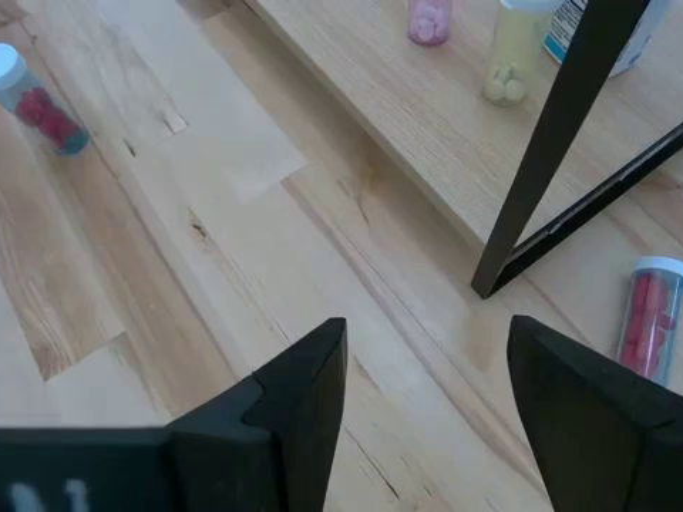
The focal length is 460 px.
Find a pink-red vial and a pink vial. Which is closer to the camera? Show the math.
Pink-red vial: pixel (662, 275), depth: about 22.0 cm
Pink vial: pixel (434, 33), depth: about 24.2 cm
Compare the depths: 22.0 < 24.2
Closer to the camera: pink-red vial
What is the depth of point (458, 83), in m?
0.238
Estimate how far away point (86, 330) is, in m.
0.236
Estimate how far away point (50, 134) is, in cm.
26.7
